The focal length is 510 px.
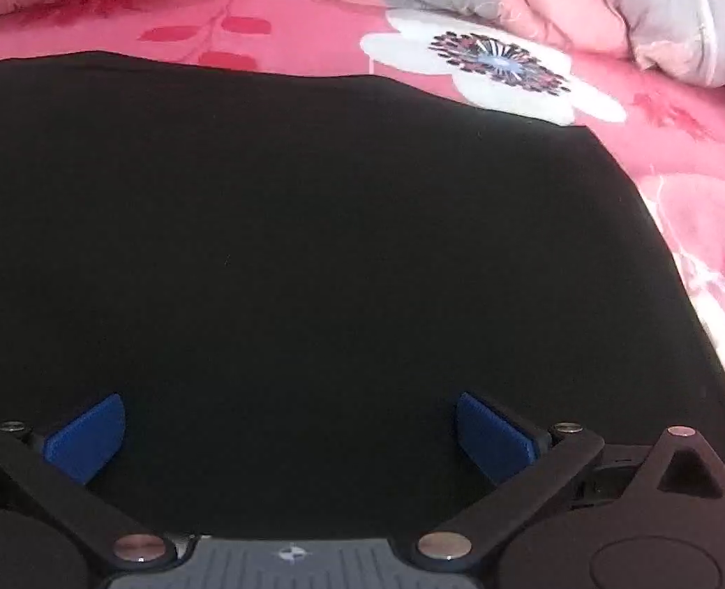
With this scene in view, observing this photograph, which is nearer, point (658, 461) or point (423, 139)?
point (658, 461)

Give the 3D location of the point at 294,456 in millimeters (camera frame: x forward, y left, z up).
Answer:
(135, 17, -44)

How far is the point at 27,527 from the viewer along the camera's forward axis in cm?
5.1

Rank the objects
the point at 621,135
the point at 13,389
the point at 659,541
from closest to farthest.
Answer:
the point at 659,541, the point at 13,389, the point at 621,135

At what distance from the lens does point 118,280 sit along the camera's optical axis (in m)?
0.170

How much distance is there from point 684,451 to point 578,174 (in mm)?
224

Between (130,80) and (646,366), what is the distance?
0.315 m

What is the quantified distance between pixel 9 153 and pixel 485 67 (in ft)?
1.207

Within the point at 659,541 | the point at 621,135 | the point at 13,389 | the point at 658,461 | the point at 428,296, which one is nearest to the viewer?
the point at 659,541

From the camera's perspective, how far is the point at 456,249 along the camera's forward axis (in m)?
0.209

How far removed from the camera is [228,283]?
0.178 m

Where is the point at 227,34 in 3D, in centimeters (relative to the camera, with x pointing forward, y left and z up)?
(37.7, 10.5, 21.1)

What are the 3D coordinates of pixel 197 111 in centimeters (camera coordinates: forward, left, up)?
(26.6, 9.0, 10.1)

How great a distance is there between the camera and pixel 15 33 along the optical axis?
1.131ft

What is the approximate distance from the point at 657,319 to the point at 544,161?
0.119m

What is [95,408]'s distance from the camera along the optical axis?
0.105 metres

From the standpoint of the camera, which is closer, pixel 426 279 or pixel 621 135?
pixel 426 279

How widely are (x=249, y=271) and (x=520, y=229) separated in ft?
0.394

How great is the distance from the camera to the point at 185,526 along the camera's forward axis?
0.381ft

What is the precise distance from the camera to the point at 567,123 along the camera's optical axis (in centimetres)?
35.5

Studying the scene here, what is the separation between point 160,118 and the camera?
25.4 centimetres

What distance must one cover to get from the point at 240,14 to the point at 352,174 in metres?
0.281

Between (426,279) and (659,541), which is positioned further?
(426,279)
